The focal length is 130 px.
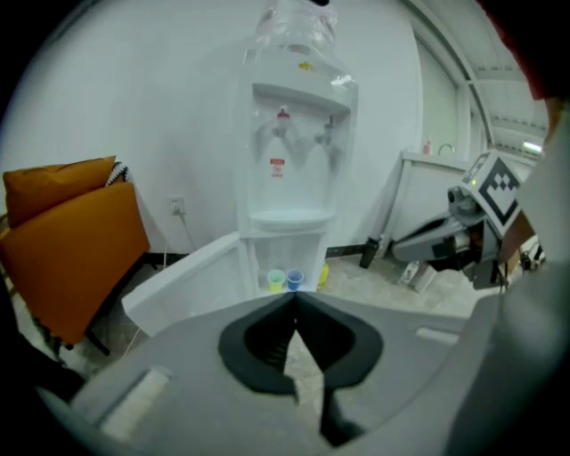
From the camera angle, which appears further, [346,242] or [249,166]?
[346,242]

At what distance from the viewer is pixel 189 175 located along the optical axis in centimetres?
54.7

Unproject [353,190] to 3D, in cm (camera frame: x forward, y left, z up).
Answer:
(76.6, -38.8, 22.2)

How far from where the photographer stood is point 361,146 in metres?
0.656

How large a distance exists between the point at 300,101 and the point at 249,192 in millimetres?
260

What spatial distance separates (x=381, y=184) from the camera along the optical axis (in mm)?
796

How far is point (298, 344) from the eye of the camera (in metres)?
0.445

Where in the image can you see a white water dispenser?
(294, 151)

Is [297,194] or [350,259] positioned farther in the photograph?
[350,259]

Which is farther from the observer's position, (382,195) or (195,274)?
(382,195)

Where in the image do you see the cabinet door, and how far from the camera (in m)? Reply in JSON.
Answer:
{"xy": [183, 280], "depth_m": 0.232}

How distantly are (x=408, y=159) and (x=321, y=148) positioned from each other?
87.9 cm

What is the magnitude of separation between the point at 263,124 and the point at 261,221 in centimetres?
23.6

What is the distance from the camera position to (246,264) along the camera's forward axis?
0.399m

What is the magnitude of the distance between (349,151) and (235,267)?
1.519ft

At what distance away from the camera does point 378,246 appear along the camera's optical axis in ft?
2.605

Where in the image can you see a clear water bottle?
(294, 26)

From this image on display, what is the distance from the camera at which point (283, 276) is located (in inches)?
23.41

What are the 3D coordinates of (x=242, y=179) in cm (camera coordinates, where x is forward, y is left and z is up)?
(29.1, 10.9, 10.8)

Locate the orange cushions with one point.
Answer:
[67,249]

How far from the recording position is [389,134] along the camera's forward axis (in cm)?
65.2
